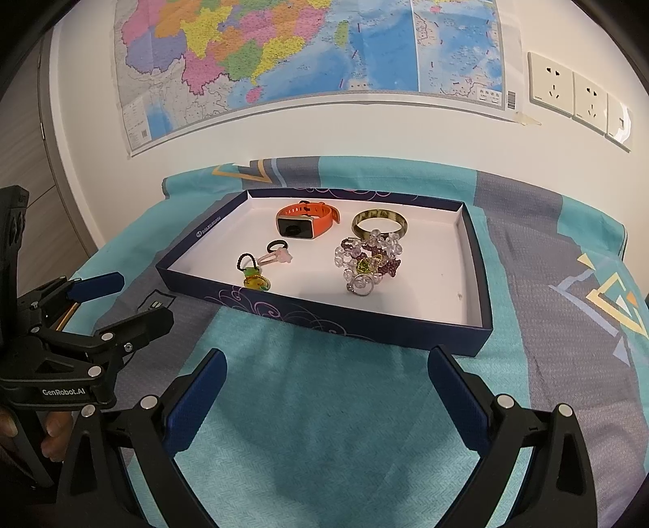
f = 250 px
**Question:** Of the two, the surface at (x=303, y=350) and the surface at (x=258, y=411), which is closest to the camera?
**Answer:** the surface at (x=258, y=411)

**Question:** Which is farther out, the surface at (x=211, y=275) or the surface at (x=368, y=94)?
**Answer:** the surface at (x=368, y=94)

**Question:** How far from the surface at (x=368, y=94) is the surface at (x=303, y=350)?
**Answer:** 36.4 cm

**Question:** How far does the camera sit from the surface at (x=139, y=154)?
**Answer:** 50.7 cm

**Question:** Work out how far the surface at (x=257, y=169) is from the camera's viewpoint.
**Answer:** 42.4 cm

**Question:** How far into the scene is the surface at (x=243, y=184), counting from the camera?
**Answer:** 45.6 cm

